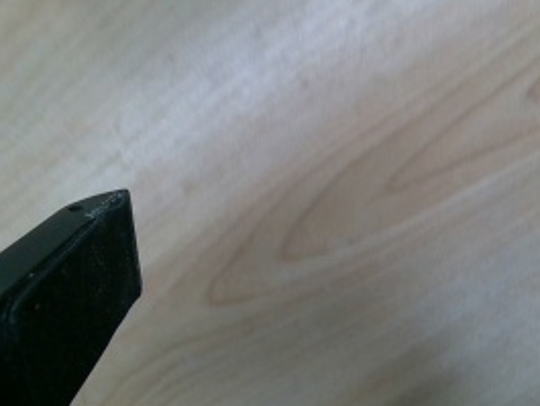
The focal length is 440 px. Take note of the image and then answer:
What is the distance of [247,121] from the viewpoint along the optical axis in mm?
137

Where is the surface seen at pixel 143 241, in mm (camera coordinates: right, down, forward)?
(-40, 12, 144)

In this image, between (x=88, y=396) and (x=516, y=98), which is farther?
(x=88, y=396)

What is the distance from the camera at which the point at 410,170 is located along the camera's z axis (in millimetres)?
131

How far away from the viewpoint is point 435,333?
5.24 inches

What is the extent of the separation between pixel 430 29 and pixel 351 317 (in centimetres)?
9.1

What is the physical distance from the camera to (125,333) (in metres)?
0.15

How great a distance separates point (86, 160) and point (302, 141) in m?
0.07

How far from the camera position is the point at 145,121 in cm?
14.1

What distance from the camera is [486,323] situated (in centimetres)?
13.1

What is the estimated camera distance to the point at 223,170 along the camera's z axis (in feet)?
0.46

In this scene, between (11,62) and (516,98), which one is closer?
(516,98)

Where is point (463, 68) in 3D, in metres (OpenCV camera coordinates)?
(0.058, -0.040, 0.126)

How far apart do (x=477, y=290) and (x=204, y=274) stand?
3.35 inches

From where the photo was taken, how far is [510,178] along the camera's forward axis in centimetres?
12.6

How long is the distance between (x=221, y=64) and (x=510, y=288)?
0.367 feet

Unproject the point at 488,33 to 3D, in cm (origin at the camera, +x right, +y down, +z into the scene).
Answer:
(6.4, -5.0, 12.4)

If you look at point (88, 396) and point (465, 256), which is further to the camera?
point (88, 396)

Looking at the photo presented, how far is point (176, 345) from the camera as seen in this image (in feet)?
0.48

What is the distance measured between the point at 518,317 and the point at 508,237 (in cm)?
2.5
